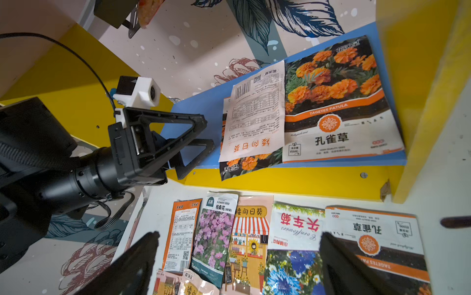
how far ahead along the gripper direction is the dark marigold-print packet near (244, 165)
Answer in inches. 5.7 inches
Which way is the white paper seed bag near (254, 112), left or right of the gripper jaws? right
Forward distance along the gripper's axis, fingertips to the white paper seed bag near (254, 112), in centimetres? 20.9 centimetres
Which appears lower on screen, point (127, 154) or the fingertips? the fingertips
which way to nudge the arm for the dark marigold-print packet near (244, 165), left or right right
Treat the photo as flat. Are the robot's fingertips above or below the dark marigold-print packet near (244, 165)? below
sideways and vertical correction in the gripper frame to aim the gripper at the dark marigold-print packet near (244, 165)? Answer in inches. 0.4 inches right; 1.8 inches down
